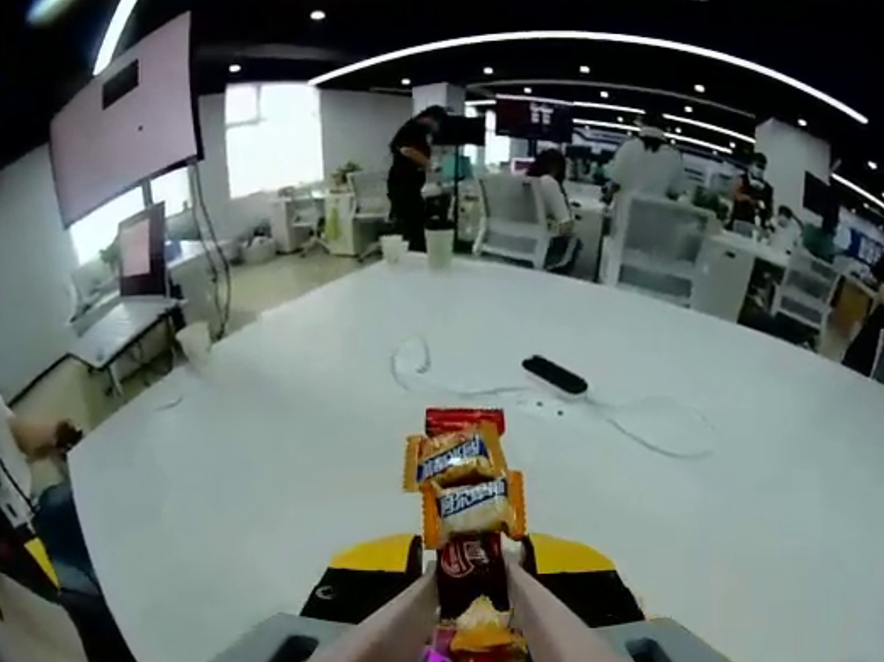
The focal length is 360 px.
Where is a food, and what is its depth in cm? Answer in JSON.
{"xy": [464, 457], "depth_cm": 13.7}
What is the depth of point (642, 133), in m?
1.658
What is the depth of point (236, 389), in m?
0.524
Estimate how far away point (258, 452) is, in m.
0.412
